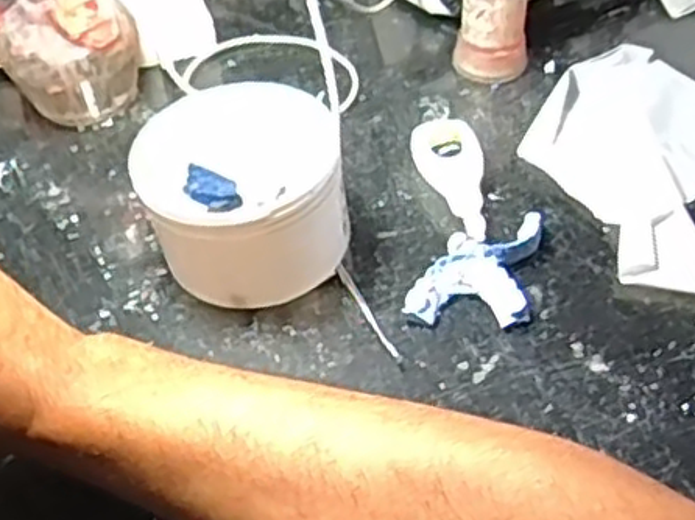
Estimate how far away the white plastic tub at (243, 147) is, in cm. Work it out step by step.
Opposite edges: (242, 81), (242, 310)
Real size ≈ 10.9 cm
Size in pixels = 310 - 81 = 229 px
Focal length ≈ 920 px
Depth = focal length * real size / size in pixels = 920 * 10.9 / 229 = 43.8 cm
